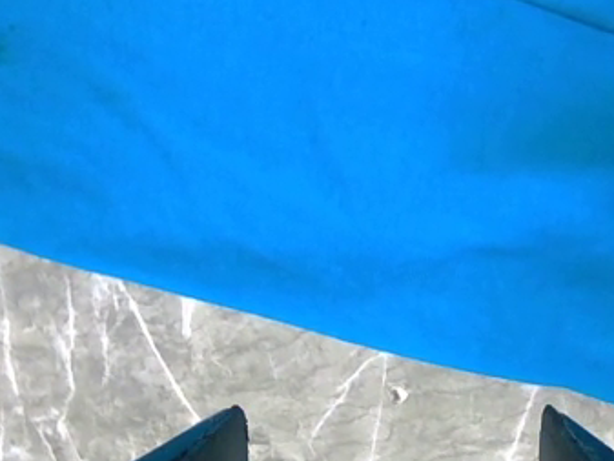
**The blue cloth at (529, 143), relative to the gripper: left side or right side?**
Right

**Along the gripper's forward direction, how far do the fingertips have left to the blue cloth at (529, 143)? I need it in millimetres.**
89 mm

